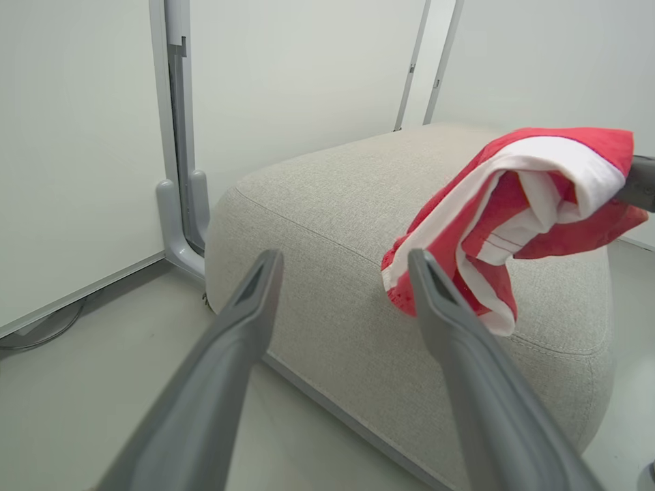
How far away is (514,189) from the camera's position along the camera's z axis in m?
0.16

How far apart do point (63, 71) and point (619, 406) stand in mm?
1159

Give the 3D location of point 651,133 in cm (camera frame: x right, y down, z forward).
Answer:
(108.2, -37.5, 97.9)

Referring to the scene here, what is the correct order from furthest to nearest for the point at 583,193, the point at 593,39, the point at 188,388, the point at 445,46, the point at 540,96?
1. the point at 445,46
2. the point at 540,96
3. the point at 593,39
4. the point at 583,193
5. the point at 188,388

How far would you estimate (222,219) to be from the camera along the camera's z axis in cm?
50.2

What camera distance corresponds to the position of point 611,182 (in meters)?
0.14

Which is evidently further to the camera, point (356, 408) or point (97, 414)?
point (97, 414)

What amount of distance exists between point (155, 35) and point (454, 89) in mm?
1156

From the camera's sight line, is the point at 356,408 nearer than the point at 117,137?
Yes

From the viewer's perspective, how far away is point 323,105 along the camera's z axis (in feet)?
3.37

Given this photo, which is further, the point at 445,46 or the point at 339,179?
the point at 445,46

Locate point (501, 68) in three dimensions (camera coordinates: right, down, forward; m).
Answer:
(0.653, -0.667, 1.168)

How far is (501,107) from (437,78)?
30.4 centimetres

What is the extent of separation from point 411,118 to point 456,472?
1.44 meters

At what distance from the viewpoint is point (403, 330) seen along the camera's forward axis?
0.35 meters

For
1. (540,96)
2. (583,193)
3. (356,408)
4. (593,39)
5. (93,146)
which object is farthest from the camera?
(540,96)

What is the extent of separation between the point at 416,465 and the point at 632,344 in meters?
0.79

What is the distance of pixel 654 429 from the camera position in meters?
0.60

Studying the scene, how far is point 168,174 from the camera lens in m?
0.70

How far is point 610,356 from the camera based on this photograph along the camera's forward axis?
308mm

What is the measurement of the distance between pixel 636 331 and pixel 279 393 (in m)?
0.99

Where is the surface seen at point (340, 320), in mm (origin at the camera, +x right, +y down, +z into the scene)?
(16, 88, 396)

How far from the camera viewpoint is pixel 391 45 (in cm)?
120.5
